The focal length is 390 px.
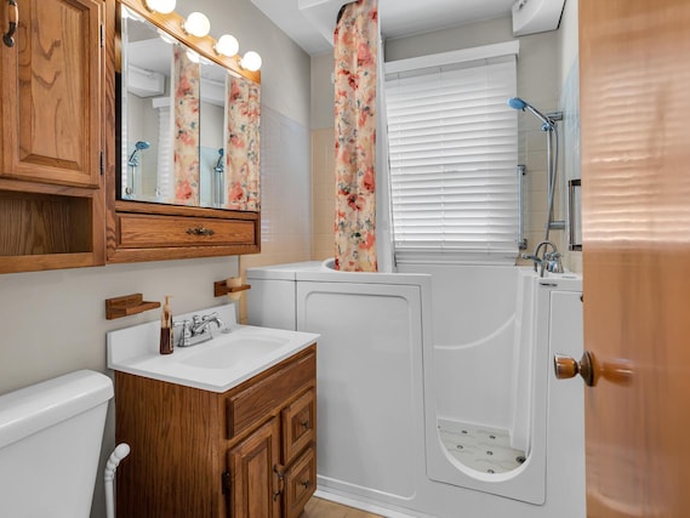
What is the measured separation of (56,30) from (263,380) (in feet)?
3.75

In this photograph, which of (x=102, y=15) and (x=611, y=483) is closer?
(x=611, y=483)

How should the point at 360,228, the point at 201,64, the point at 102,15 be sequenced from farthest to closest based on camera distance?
1. the point at 360,228
2. the point at 201,64
3. the point at 102,15

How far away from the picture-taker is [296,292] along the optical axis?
1886 mm

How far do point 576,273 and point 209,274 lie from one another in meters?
1.66

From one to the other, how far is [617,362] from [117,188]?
4.42 ft

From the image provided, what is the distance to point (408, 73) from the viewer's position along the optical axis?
249cm

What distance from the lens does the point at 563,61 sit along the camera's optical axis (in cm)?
201

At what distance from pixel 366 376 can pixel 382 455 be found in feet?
1.16

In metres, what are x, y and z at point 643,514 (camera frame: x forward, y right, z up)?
(0.44, 0.34, -0.29)

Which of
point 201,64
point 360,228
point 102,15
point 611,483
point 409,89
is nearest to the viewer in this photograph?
point 611,483

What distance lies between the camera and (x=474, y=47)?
7.61ft

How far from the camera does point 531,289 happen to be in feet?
5.79

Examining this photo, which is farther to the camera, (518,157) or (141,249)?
(518,157)

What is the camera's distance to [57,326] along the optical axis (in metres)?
1.17

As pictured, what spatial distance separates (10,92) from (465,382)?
2344 millimetres

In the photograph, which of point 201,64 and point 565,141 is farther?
point 565,141

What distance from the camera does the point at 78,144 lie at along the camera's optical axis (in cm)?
105

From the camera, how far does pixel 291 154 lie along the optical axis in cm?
249

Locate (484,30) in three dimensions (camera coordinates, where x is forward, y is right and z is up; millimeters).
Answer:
(2339, 844, 1380)

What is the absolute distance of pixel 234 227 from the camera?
173cm

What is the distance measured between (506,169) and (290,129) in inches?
53.1

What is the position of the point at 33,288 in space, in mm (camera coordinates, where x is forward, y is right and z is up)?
(1114, -891, -83)
